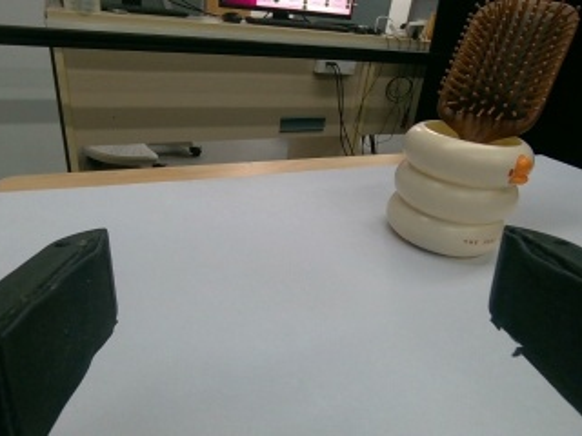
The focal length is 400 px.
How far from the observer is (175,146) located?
2180mm

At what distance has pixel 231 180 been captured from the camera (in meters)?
0.44

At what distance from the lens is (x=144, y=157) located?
6.021ft

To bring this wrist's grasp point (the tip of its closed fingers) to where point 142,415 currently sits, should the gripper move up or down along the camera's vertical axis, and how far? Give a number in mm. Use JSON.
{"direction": "down", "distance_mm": 86}

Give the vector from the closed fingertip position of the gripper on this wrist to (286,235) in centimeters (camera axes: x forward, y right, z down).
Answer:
(23.3, -0.6, 0.9)

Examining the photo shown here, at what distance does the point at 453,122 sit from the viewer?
0.36 metres

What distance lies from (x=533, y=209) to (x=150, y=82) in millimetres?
1209

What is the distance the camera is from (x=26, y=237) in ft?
0.95

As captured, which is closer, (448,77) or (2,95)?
(448,77)

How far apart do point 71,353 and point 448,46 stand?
1638 millimetres

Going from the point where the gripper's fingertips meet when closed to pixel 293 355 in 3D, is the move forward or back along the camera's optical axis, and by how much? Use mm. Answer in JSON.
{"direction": "forward", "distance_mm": 112}

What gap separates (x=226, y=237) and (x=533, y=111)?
0.27 meters

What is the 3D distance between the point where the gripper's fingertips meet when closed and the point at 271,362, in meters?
0.13

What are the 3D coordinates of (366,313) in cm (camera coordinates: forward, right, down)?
(26.7, 5.0, 6.4)

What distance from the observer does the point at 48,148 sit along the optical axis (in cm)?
121.3

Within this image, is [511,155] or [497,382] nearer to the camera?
[497,382]

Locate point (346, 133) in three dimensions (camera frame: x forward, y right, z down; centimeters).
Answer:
(174.7, 23.8, -37.0)

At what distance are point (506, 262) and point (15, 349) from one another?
0.10 meters

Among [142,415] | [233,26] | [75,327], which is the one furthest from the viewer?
[233,26]

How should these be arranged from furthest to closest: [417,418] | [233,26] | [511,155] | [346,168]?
[233,26] → [346,168] → [511,155] → [417,418]

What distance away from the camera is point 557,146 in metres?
1.20

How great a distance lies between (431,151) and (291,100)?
131.6 centimetres

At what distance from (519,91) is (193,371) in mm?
321

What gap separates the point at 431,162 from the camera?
1.053ft

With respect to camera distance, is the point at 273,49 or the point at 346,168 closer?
the point at 346,168

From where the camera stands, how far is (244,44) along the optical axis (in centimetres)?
109.5

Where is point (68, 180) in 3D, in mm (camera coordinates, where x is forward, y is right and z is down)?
(432, -256, -43)
